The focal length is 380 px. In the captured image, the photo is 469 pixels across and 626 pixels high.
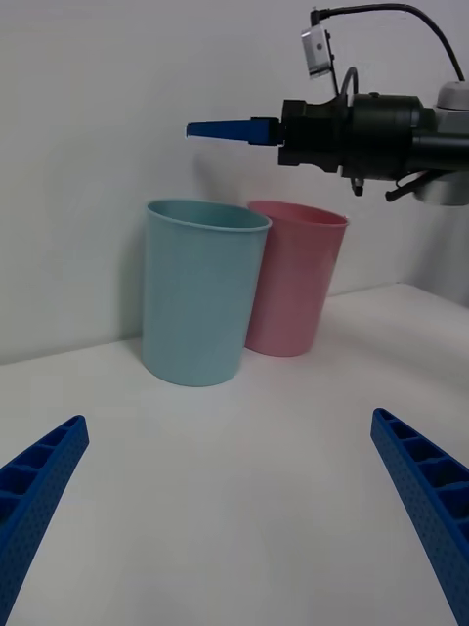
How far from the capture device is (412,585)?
29.3cm

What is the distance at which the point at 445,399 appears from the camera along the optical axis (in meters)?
0.54

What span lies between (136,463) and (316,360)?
1.097ft

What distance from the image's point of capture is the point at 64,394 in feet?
1.47

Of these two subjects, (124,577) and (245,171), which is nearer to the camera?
(124,577)

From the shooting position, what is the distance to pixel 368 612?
0.882 feet

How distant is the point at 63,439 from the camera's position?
12.8 cm

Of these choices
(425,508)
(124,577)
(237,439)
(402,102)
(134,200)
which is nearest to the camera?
(425,508)

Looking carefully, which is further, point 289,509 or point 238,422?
point 238,422

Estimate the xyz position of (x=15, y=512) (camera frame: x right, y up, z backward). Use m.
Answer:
(-0.054, -0.049, -0.095)

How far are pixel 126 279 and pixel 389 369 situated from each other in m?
0.43

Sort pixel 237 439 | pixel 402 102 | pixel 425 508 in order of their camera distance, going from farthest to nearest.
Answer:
pixel 237 439 > pixel 402 102 > pixel 425 508

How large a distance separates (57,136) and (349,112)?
0.33 m

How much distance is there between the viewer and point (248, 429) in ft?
1.42

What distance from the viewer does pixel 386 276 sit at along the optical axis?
3.277 ft

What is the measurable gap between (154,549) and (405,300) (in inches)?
32.29

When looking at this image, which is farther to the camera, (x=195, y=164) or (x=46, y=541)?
(x=195, y=164)

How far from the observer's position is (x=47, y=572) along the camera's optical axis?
0.870 feet

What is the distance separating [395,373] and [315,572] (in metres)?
0.38

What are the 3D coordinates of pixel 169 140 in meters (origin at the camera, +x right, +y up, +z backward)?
(-0.086, 0.237, -0.520)

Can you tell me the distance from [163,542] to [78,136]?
443 mm

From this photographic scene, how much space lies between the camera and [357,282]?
0.93 m

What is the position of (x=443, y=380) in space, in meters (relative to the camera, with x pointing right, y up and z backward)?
(0.328, -0.101, -0.596)
